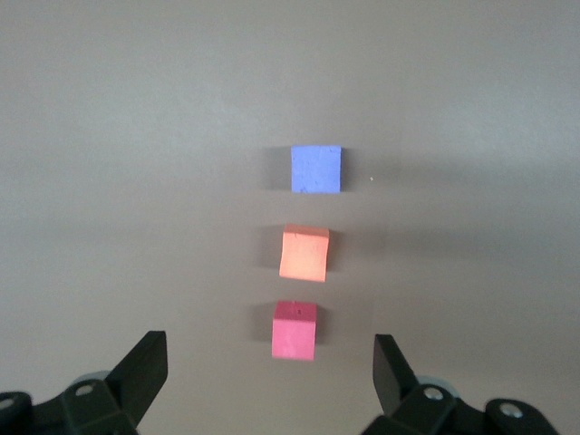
pixel (361, 301) camera depth (mm): 538
pixel (492, 111) camera depth (mm): 470
pixel (414, 234) camera depth (mm): 512
